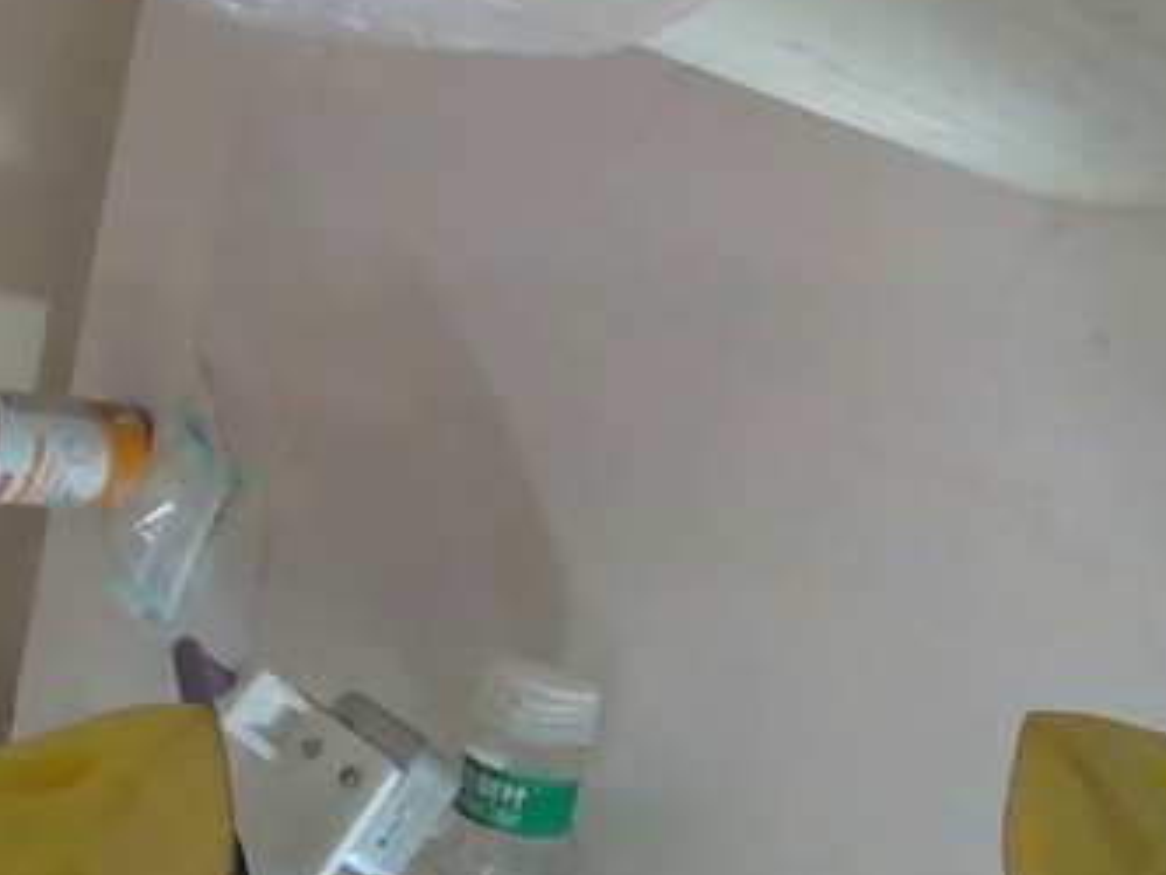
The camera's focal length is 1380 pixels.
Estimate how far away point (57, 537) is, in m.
0.734
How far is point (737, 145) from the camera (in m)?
0.485
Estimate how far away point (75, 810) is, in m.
0.074
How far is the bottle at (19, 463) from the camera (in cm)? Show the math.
True size ~ 4.8 cm
Endpoints: (17, 502), (25, 397)
Apparent size = sqrt((25 - 17)**2 + (502 - 397)**2) = 105 px
Distance = focal length * true size / apparent size = 1380 * 4.8 / 105 = 63.1 cm
